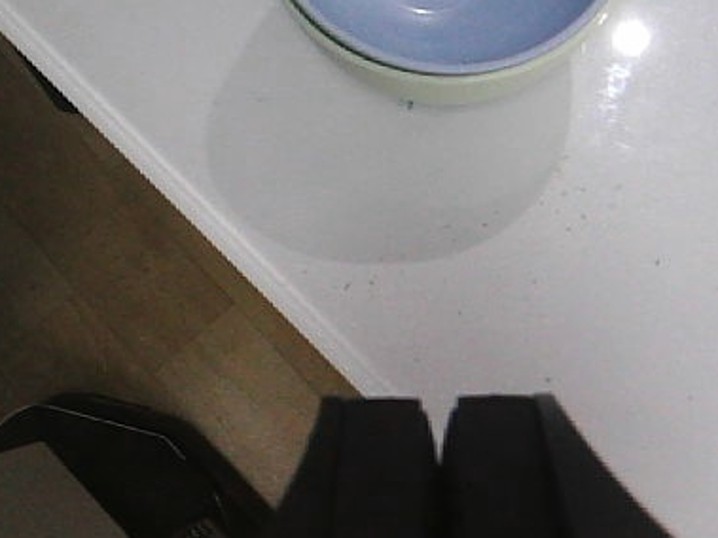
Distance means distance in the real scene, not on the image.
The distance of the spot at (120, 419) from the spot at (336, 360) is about 0.799 metres.
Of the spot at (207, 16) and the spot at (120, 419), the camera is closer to the spot at (207, 16).
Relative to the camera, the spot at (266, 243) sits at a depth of 0.358 metres.
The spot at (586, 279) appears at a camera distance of 0.347 metres.
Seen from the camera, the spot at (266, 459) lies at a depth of 1.119 metres.
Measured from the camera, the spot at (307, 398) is 1.133 metres away.
